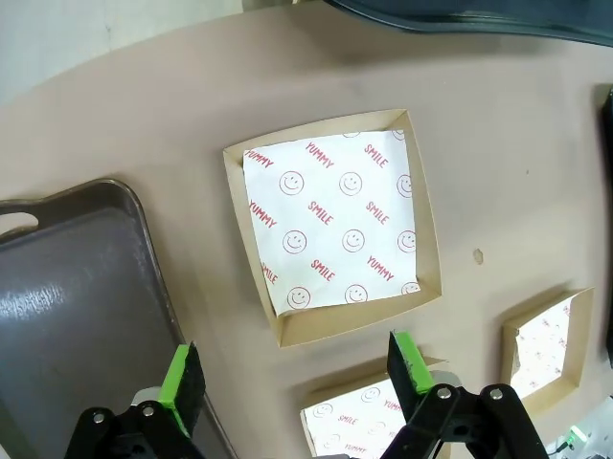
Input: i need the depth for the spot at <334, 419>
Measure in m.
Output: 0.285
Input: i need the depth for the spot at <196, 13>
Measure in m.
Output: 0.222
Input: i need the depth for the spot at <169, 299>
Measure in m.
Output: 0.234
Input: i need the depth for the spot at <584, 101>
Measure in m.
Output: 0.282
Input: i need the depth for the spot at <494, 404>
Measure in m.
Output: 0.083
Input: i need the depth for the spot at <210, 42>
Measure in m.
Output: 0.227
